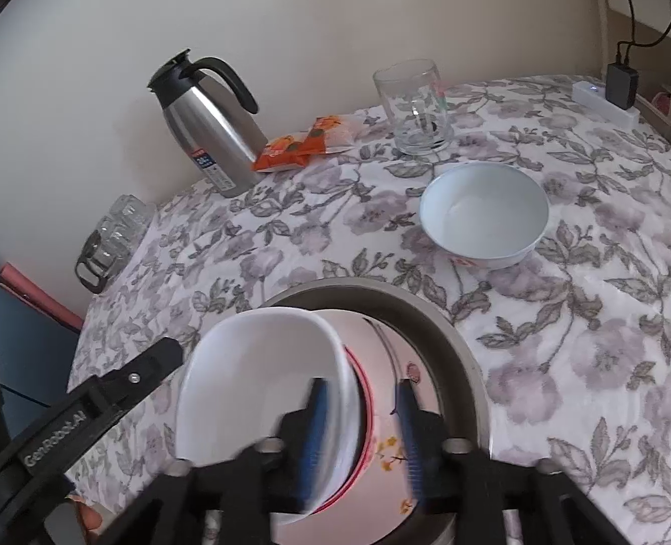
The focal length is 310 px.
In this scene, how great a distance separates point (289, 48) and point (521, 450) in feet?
2.107

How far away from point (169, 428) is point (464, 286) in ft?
1.245

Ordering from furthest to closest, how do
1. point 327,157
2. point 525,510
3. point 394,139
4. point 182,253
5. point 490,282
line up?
point 182,253, point 327,157, point 394,139, point 490,282, point 525,510

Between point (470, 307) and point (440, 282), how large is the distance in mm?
38

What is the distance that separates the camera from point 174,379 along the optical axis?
35.4 centimetres

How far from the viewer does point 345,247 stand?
342 mm

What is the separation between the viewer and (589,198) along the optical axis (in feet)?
0.770

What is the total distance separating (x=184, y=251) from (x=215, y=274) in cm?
12.7

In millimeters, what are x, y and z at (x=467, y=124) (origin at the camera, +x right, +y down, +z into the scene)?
(182, -217, 378)

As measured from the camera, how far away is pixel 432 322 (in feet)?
0.622

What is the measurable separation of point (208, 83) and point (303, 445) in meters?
0.512

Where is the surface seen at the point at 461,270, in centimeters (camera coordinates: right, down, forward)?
(11.5, -0.3, 26.7)

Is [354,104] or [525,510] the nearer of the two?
[525,510]

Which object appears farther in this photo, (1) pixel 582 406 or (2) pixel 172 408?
(2) pixel 172 408

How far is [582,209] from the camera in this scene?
0.238 meters

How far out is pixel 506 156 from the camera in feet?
1.042

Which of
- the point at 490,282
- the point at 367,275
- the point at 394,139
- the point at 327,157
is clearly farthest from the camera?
the point at 327,157

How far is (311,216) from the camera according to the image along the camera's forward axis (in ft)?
1.285

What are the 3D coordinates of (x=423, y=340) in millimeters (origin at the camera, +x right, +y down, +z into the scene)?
(56, 43, 189)

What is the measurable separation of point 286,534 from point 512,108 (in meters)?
0.568

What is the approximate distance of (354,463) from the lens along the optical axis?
0.125 meters

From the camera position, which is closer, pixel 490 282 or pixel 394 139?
pixel 490 282

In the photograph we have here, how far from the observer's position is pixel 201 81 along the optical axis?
0.385m
